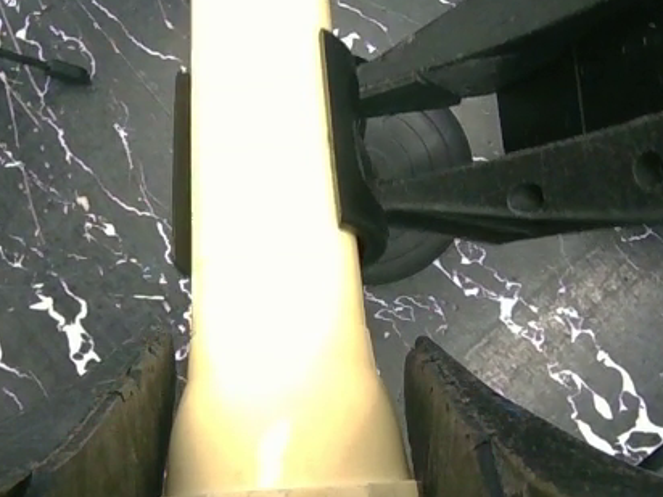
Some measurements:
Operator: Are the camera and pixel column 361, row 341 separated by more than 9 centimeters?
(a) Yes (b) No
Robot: (a)
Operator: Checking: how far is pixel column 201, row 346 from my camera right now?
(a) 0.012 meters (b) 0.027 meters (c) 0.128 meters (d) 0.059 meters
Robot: (c)
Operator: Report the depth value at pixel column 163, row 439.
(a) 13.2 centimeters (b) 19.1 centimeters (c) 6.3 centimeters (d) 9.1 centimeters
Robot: (a)
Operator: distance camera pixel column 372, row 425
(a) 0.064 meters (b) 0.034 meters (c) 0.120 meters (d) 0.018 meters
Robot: (c)
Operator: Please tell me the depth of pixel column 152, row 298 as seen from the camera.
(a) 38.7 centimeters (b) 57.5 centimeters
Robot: (a)
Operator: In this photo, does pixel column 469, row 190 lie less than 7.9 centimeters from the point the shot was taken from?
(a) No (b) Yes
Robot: (a)
